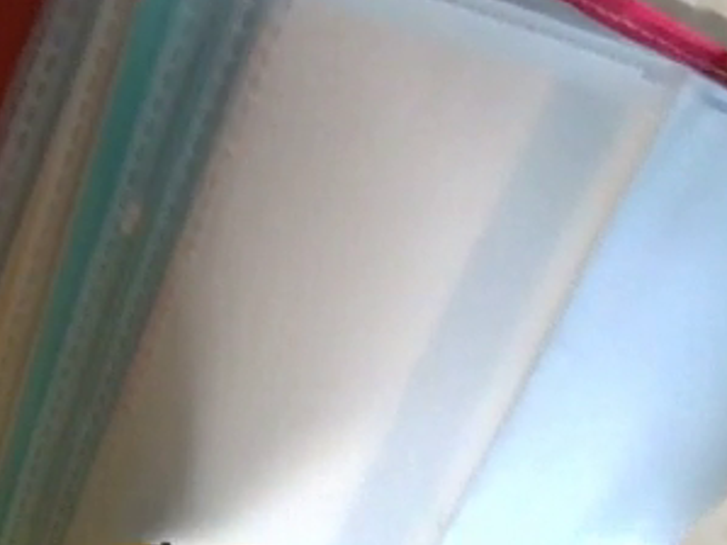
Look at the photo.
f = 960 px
deeper object, the point at column 638, row 385 vs the point at column 13, row 229 = point at column 638, row 385
sensor-to-point at column 426, row 278 distance (cm) = 10.2
distance from camera to the point at column 382, row 203 (cm) = 9.3
